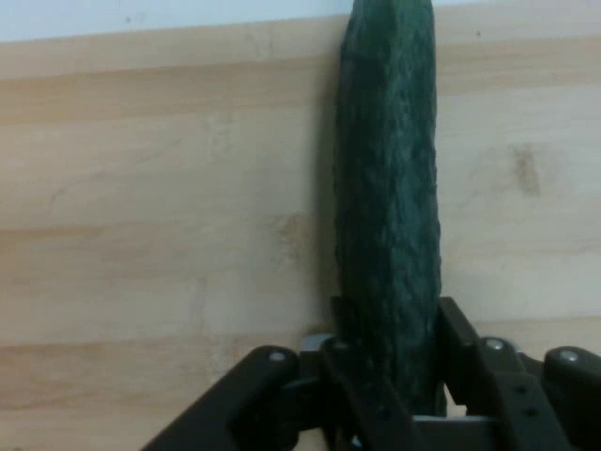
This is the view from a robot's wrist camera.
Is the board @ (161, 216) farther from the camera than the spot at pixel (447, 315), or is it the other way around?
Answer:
the board @ (161, 216)
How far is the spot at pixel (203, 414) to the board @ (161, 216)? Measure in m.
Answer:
roughly 0.111 meters
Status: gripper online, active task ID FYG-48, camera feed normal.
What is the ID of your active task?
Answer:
My active task ID is FYG-48.
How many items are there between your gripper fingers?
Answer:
There is one item between my fingers.
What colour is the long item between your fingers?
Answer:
Dark green
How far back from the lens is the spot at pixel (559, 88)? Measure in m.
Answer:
roughly 0.210 meters
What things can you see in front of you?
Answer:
I can see a cucumber, a light wooden surface and my black gripper.
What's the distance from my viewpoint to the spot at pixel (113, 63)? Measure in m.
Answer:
roughly 0.226 meters
